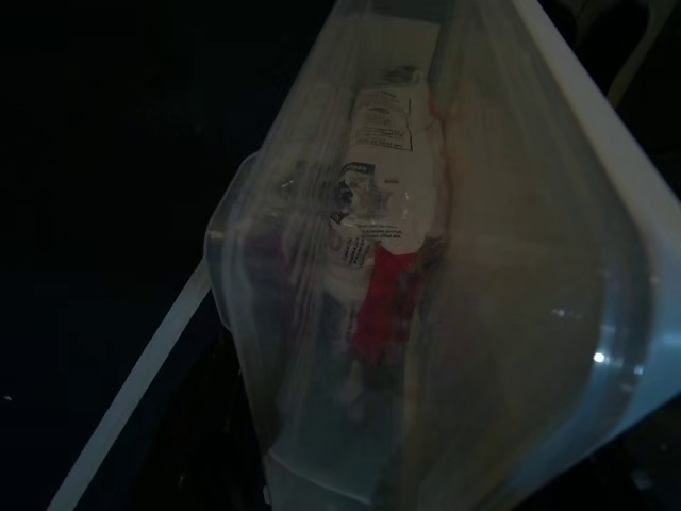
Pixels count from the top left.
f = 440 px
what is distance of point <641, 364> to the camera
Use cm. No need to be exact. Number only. 9
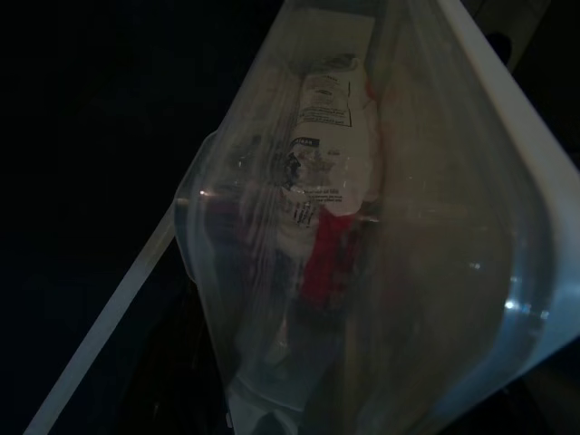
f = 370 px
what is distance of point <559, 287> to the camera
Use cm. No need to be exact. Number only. 9
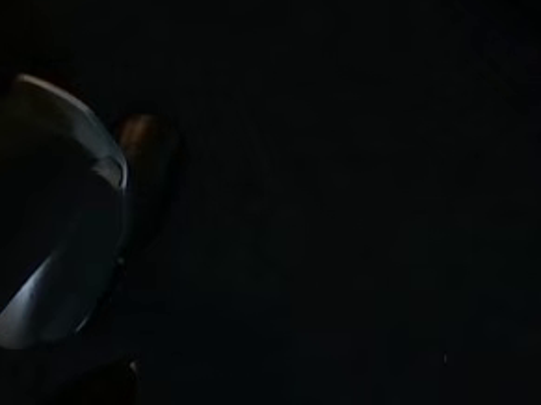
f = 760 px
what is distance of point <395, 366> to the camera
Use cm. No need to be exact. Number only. 66
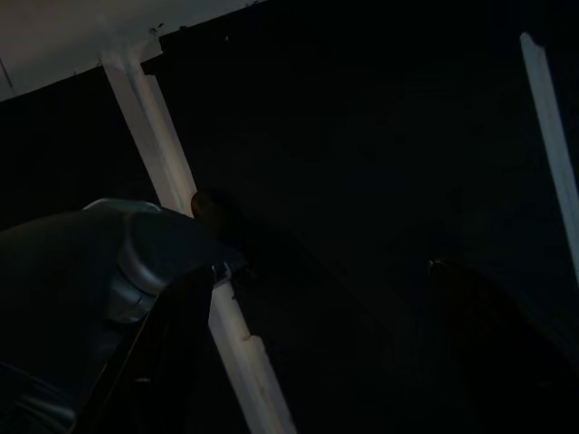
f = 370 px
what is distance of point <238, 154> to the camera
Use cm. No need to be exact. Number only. 64
